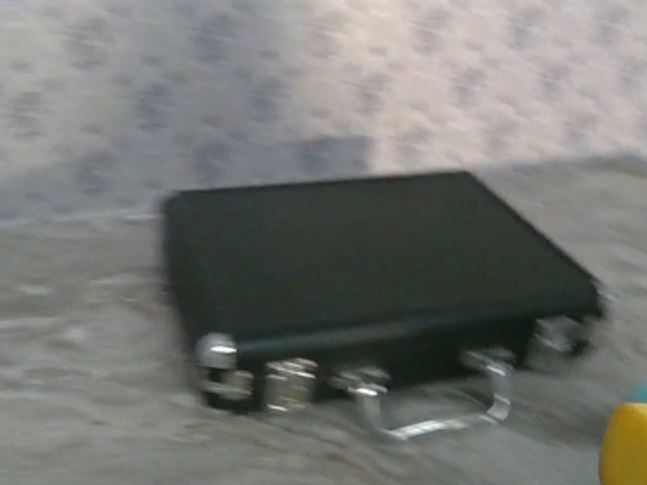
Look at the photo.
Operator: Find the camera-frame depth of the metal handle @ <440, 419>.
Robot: ~46.9 centimeters
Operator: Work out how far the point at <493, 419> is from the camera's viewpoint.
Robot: ~47.8 centimeters
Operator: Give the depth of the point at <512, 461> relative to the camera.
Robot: ~45.2 centimeters
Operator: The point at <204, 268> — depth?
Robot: ~47.4 centimeters
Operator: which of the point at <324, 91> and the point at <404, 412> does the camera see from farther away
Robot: The point at <324, 91>
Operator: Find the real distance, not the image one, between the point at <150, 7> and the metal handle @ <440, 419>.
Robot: ~41.4 centimeters
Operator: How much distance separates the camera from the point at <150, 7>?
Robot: ~58.3 centimeters
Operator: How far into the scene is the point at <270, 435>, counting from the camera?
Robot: ~44.3 centimeters
